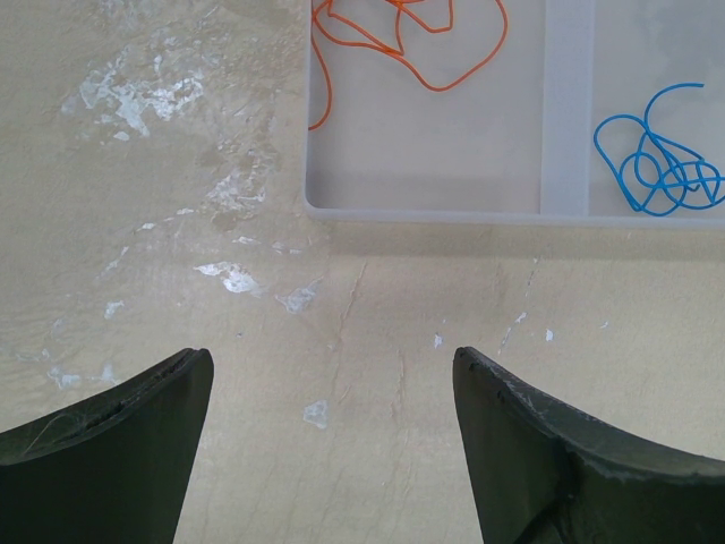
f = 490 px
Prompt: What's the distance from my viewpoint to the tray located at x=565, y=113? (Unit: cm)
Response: I'd estimate 29.9 centimeters.

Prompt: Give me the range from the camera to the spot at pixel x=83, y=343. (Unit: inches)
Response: 10.8 inches from the camera.

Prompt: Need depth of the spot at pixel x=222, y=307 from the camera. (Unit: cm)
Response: It's about 28.3 centimeters away.

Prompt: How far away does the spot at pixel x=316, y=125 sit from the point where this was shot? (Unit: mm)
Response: 282 millimeters, roughly.

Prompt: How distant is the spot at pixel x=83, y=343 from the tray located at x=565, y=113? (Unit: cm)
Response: I get 31.8 centimeters.

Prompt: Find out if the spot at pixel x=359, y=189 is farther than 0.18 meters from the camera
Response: yes

